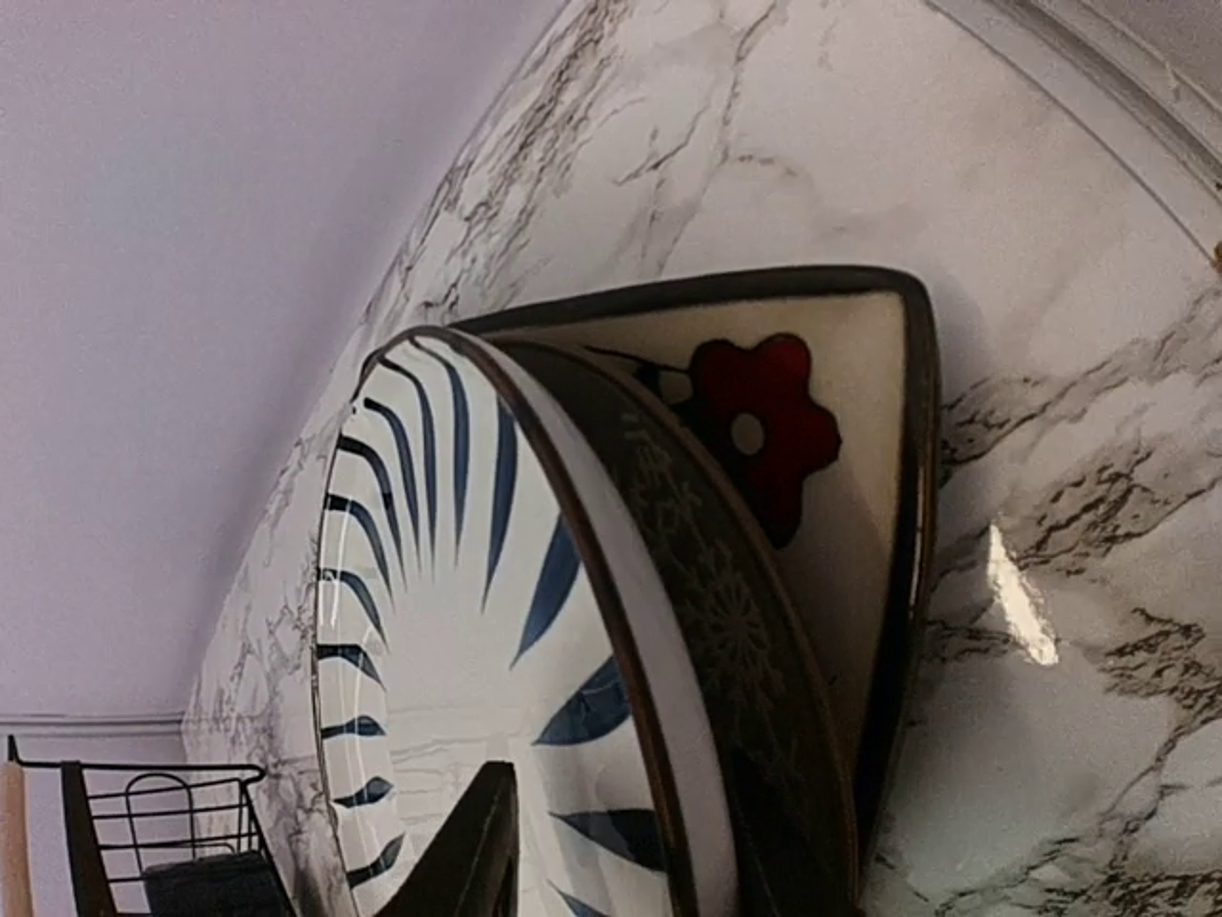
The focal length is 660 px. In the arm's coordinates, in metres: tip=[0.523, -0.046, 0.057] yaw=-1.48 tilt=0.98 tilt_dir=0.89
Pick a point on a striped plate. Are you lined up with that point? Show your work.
Striped plate: pixel (499, 625)
Where the gripper would land if lowered vertically: (770, 726)
Gap right in the image ≈ -0.042 m
Gap up in the image ≈ 0.023 m
Image right, in the arm's axes = (cos(yaw), sin(yaw)) = (cos(-1.48), sin(-1.48)) = (0.091, -0.996)
Image up, in the arm's axes = (-sin(yaw), cos(yaw)) = (0.996, 0.091)
Move = gap right × image right + gap up × image up = -0.042 × (0.091, -0.996) + 0.023 × (0.996, 0.091) = (0.019, 0.044) m
New position = tip + move = (0.523, -0.046) + (0.019, 0.044) = (0.542, -0.002) m
Distance to move = √(0.019² + 0.044²) = 0.048 m
Lined up (within 0.02 m)? 0.048 ≥ 0.02, so no
